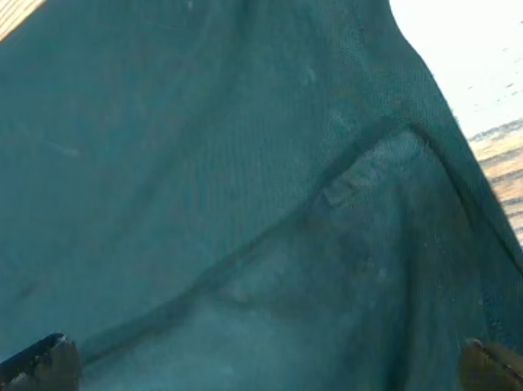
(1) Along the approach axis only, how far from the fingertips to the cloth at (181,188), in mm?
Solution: 138 millimetres
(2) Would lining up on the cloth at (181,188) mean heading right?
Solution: no
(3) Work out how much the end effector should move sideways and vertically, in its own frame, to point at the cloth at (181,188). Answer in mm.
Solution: left 42 millimetres / down 25 millimetres
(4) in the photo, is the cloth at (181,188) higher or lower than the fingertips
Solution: higher
